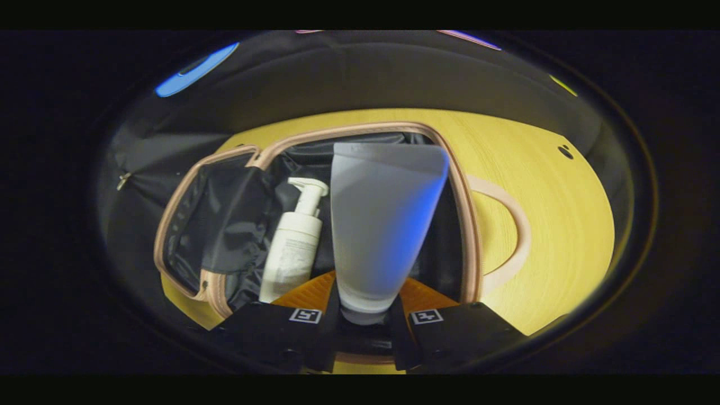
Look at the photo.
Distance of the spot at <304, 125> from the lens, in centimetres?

33.0 centimeters.

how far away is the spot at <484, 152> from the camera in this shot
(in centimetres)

21.1 centimeters.

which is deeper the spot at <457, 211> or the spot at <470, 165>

The spot at <470, 165>.

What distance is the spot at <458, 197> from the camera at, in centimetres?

13.0 centimeters.

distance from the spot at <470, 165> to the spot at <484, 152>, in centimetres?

6.2 centimeters.

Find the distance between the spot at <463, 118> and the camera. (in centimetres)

25.9 centimeters.

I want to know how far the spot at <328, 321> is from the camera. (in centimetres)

6.7 centimeters.

